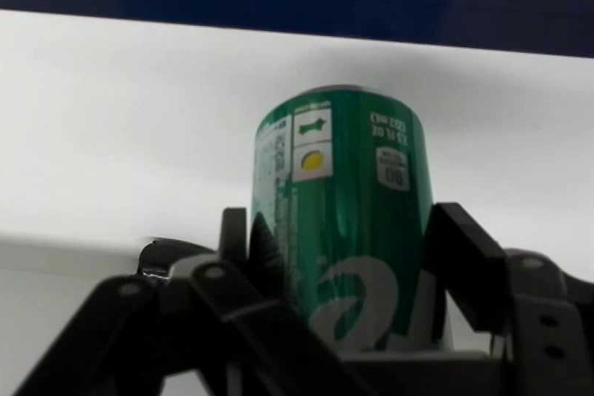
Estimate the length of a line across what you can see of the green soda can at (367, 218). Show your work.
Actual span ~ 4.5 cm
Endpoints: (263, 218), (427, 218)
Span in the image = 427 - 263 = 164 px
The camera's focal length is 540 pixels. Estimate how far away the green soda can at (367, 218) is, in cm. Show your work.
Depth = focal length * actual span / span in the image = 540 * 4.5 / 164 = 14.8 cm
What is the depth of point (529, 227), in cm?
31.6
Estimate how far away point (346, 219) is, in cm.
14.1
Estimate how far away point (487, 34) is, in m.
0.21
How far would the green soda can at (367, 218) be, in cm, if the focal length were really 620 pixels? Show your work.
Depth = focal length * actual span / span in the image = 620 * 4.5 / 164 = 17.0 cm
